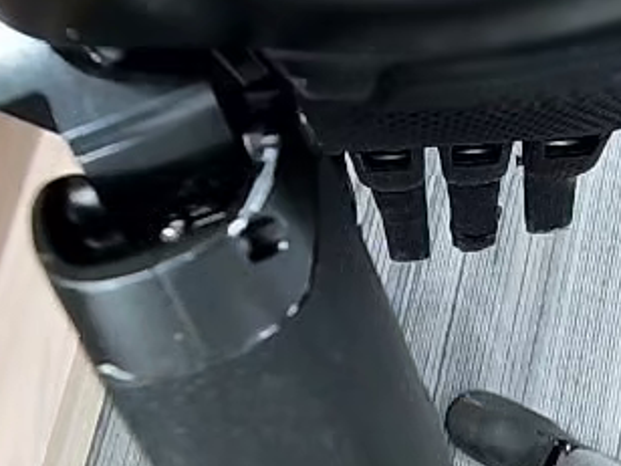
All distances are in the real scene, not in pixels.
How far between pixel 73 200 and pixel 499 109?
4.8 centimetres

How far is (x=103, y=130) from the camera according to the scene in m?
0.067

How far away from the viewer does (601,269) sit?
565 millimetres

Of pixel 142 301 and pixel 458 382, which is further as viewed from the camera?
pixel 458 382

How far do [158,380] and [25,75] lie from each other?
0.105ft

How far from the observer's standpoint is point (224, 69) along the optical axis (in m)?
0.064

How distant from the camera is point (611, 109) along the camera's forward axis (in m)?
0.069

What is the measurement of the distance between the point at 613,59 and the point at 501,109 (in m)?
0.013

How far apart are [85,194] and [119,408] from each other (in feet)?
0.077

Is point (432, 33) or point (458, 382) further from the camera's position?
point (458, 382)

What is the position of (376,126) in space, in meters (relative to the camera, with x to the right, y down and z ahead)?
(0.008, -0.012, 0.071)

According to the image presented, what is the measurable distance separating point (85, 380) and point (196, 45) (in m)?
0.630

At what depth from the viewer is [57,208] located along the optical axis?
7.2 centimetres

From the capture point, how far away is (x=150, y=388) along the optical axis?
0.212 feet

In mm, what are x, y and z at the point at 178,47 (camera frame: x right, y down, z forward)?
(-12, -17, 61)

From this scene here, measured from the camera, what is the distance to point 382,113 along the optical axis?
0.068m

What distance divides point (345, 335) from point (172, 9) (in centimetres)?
3.6

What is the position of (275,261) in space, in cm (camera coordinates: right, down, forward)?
(-0.3, 0.3, 6.3)

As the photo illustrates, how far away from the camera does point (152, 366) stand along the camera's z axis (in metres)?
0.064

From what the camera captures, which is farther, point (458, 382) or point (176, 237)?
point (458, 382)

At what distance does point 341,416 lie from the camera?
68mm
